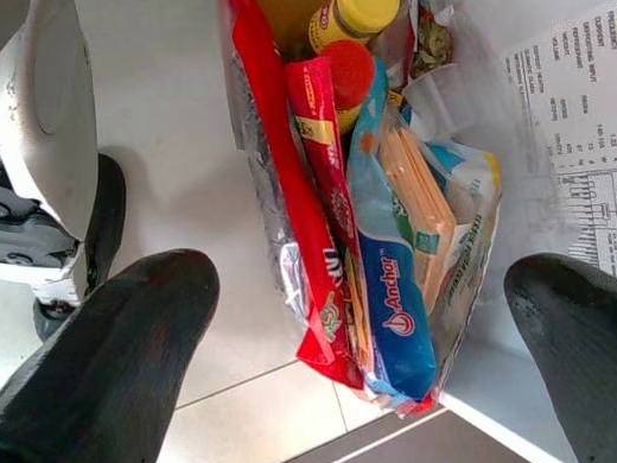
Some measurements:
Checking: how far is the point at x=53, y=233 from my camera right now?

254 mm or so.

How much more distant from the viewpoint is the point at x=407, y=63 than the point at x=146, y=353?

The point at x=407, y=63 is 243 mm farther back.

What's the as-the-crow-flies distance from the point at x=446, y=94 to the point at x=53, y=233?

My estimate is 258 mm.

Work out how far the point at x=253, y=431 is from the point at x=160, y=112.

Just about 415 mm.

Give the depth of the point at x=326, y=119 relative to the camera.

The depth is 233 mm.

